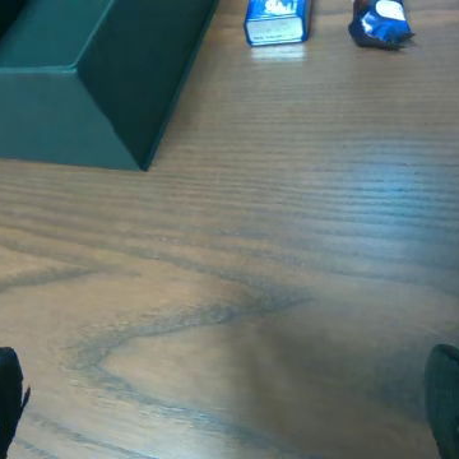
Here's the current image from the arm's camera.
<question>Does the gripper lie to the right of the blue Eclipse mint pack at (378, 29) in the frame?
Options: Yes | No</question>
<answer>No</answer>
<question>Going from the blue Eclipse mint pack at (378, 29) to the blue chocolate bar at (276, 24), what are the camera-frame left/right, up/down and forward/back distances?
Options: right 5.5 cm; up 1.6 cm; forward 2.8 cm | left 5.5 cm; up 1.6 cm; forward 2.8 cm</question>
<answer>left 5.5 cm; up 1.6 cm; forward 2.8 cm</answer>
